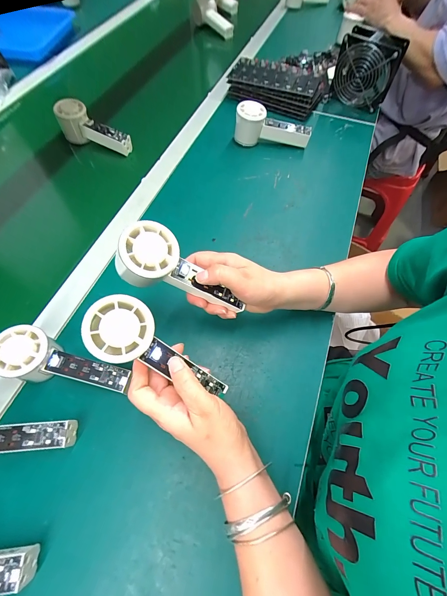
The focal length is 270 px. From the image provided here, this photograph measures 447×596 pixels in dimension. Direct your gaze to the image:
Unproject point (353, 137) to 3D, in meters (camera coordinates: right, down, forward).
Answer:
(0.290, -0.358, 0.595)

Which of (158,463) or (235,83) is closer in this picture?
(158,463)

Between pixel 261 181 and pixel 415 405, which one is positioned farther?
pixel 261 181

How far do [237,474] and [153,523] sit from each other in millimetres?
122

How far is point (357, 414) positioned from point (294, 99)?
0.661 m

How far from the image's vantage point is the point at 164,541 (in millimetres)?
268

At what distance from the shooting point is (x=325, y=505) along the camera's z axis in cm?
20.9

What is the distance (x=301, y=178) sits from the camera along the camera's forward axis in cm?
51.7

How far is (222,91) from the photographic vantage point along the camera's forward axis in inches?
24.39

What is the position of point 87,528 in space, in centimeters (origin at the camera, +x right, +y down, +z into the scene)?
(-13.8, 23.3, 26.9)

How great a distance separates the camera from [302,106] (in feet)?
1.949

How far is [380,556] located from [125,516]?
9.40 inches

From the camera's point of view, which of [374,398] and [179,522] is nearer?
[374,398]

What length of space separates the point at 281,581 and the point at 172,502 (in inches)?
4.85

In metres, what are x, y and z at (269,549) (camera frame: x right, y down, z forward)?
(0.038, 0.208, 0.220)

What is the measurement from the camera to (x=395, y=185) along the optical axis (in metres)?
0.999

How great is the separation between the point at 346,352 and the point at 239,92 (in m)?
0.627

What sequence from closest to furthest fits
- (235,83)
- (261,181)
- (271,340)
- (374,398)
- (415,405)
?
(415,405), (374,398), (271,340), (261,181), (235,83)

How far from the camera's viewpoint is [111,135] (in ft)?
1.712

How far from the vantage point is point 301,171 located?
52.5cm

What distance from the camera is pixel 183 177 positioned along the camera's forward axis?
0.510 m

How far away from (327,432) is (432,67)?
2.808ft

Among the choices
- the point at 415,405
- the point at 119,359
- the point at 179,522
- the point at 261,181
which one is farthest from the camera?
the point at 261,181
